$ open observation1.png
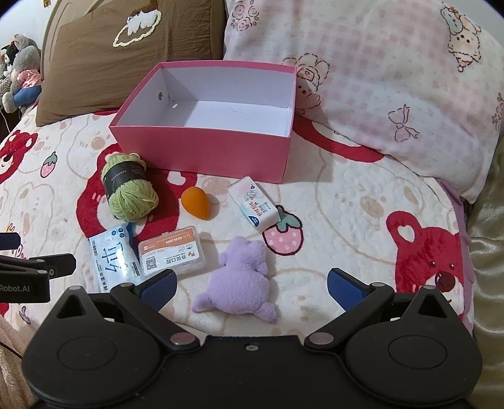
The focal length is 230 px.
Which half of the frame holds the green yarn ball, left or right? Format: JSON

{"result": "left"}

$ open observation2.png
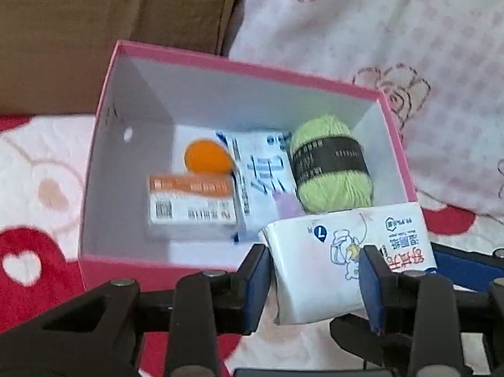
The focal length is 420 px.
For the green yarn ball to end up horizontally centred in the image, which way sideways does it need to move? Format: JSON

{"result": "left"}

